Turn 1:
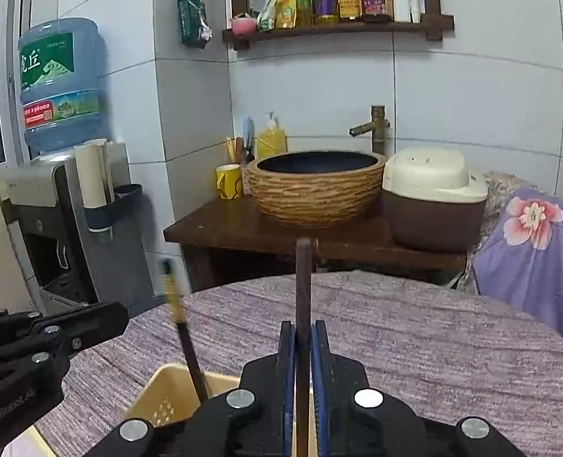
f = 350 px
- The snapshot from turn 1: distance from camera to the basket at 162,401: 8.6 inches.
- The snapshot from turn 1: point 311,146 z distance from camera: 46.8 inches.
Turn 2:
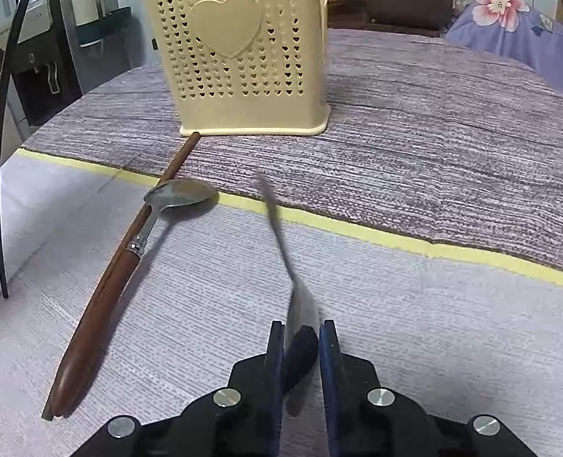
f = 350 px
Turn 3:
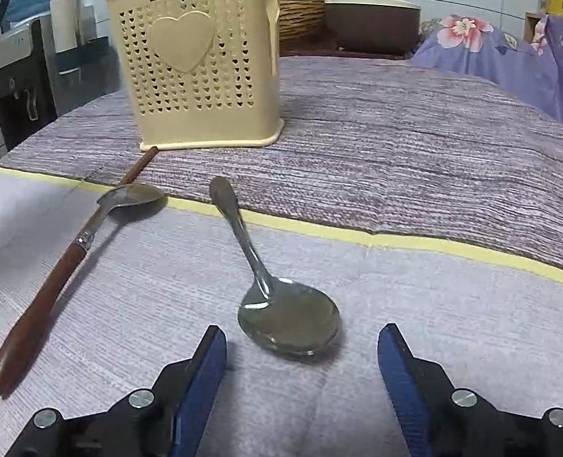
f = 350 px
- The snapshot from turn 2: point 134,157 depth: 11.2 inches.
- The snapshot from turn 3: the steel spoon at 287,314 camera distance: 5.0 inches.
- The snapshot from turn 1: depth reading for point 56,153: 32.6 inches.
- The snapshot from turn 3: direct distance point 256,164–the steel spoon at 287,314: 6.1 inches.
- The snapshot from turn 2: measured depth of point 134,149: 11.7 inches.
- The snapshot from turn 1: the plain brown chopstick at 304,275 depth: 5.4 inches.
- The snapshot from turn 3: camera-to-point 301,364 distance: 4.7 inches.
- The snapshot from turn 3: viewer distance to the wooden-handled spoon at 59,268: 6.2 inches.
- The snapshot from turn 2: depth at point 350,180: 8.8 inches.
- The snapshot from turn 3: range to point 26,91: 30.8 inches.
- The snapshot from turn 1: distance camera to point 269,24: 38.8 inches.
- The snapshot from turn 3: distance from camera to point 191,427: 2.8 inches.
